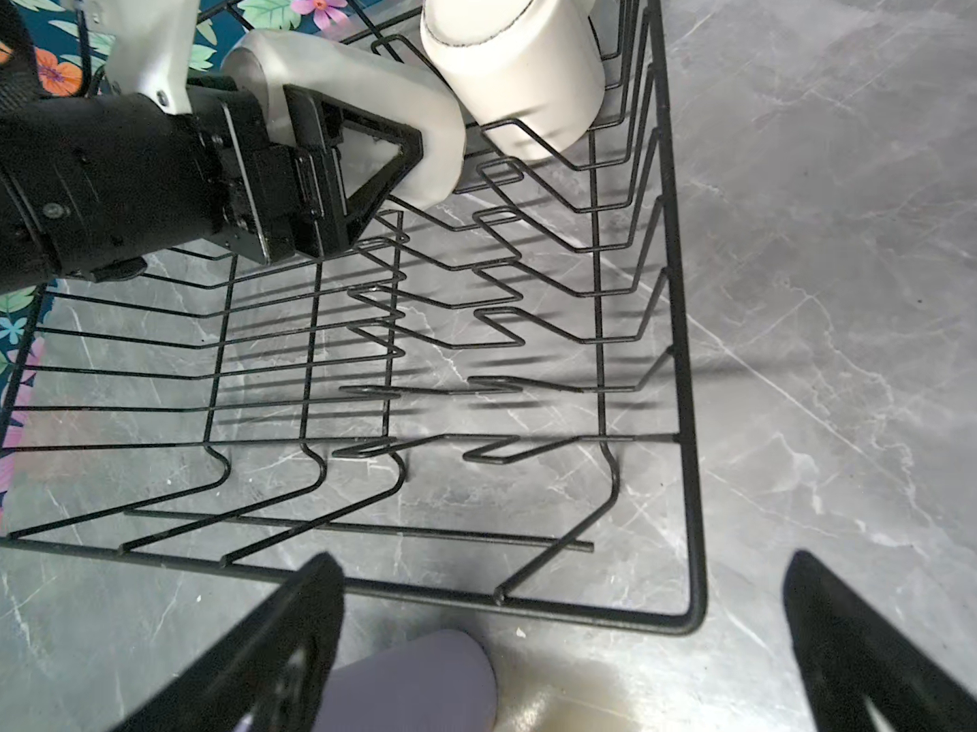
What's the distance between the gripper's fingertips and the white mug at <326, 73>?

216 millimetres

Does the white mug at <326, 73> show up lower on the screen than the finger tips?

no

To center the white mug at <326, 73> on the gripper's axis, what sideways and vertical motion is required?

left 103 millimetres, up 87 millimetres

